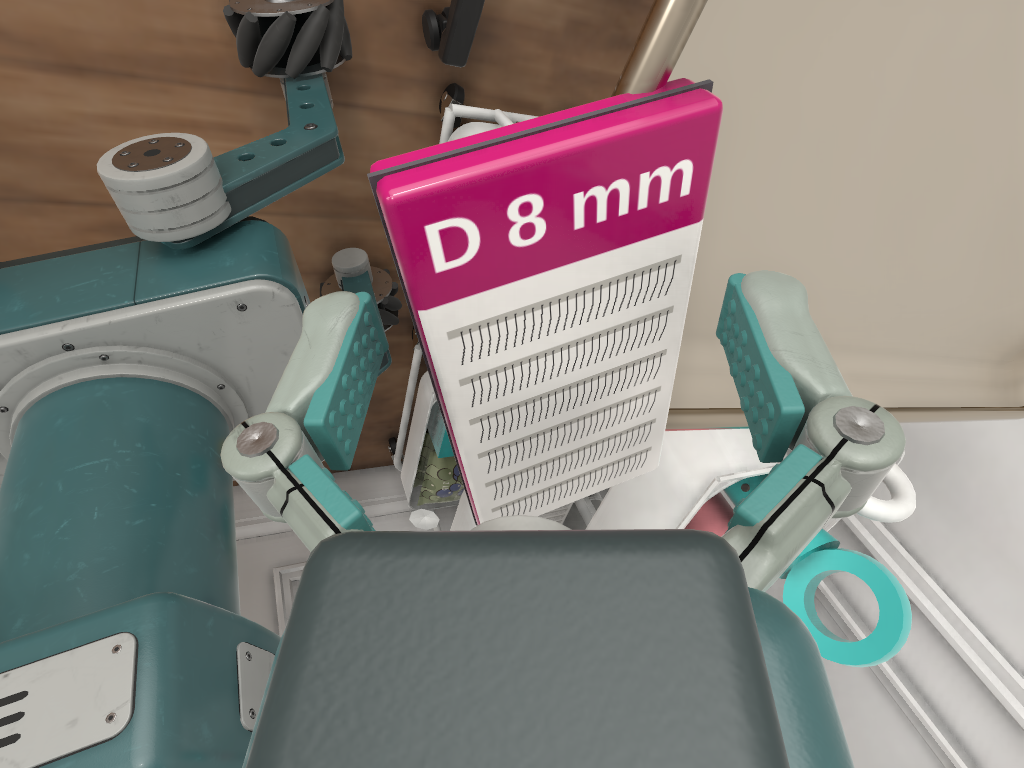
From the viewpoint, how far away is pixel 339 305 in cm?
11.2

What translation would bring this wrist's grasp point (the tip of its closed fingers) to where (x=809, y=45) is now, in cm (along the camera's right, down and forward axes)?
(6.1, -6.2, 1.2)

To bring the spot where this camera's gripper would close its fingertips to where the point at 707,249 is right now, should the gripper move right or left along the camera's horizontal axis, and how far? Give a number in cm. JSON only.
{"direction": "right", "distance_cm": 5.0}

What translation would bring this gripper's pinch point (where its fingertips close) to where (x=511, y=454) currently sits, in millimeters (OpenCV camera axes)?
(-7, 34, 26)

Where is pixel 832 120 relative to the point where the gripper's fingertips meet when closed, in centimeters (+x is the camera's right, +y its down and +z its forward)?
(7.6, -5.3, 3.0)

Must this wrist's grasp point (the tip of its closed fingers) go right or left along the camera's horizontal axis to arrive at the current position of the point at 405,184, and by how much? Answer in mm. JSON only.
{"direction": "left", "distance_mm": 23}

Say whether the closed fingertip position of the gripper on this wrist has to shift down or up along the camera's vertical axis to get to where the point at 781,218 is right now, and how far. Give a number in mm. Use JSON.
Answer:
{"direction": "up", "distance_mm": 33}

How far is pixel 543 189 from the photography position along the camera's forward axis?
9.4 centimetres

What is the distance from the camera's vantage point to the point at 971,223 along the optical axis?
20.7cm

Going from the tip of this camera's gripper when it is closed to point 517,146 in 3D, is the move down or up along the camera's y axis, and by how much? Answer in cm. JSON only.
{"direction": "up", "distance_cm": 2.2}

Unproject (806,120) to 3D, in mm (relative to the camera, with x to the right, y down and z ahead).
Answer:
(75, -67, 146)

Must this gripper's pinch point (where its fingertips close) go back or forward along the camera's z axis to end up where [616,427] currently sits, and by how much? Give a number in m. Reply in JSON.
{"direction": "forward", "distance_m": 0.035}

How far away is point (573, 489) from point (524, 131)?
4.20 inches

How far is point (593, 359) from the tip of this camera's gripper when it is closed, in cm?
1.9

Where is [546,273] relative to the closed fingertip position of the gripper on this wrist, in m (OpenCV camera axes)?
(-0.001, -0.005, -0.012)

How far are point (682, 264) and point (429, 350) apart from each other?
0.181ft

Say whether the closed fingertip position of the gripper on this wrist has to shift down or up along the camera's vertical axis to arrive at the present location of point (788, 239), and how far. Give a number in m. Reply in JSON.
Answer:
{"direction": "up", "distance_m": 0.029}

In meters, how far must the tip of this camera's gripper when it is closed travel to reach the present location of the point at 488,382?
0.020

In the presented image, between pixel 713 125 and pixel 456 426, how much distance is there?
0.078m

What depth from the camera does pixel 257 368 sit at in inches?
22.25
